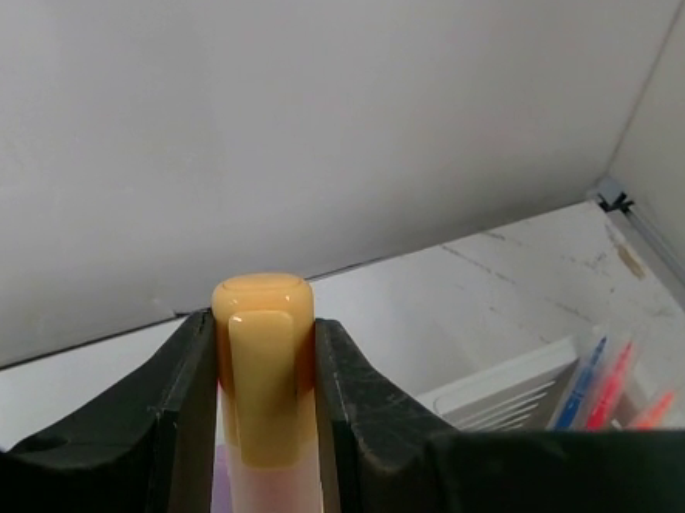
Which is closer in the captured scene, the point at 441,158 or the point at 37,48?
the point at 37,48

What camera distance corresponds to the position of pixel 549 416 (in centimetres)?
27.8

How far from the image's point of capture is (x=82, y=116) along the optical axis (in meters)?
0.30

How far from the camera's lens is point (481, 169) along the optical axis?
17.99 inches

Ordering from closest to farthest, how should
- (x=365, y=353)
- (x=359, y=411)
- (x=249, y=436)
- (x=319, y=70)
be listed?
(x=359, y=411), (x=249, y=436), (x=319, y=70), (x=365, y=353)

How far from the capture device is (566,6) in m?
0.37

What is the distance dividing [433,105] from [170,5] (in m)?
0.18

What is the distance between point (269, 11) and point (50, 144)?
0.440ft

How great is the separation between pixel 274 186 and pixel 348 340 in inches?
10.93

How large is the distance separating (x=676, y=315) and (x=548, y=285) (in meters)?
0.08

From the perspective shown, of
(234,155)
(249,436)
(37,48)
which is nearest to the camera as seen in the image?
(249,436)

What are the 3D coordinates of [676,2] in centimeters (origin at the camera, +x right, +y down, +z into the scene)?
(21.2, -16.2, 40.1)

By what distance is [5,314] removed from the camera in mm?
387

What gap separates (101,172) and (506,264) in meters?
0.28

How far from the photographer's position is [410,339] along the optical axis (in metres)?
0.40

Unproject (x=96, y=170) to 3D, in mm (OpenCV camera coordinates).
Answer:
(-139, -48, 332)

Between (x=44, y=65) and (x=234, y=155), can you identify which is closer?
(x=44, y=65)

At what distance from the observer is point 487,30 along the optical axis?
362mm

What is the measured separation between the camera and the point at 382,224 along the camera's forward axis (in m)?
0.46

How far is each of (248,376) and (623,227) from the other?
0.42 metres

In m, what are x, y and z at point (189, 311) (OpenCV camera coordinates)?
(-0.117, 0.042, 0.456)

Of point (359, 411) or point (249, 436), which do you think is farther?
point (249, 436)

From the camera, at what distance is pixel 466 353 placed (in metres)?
0.40
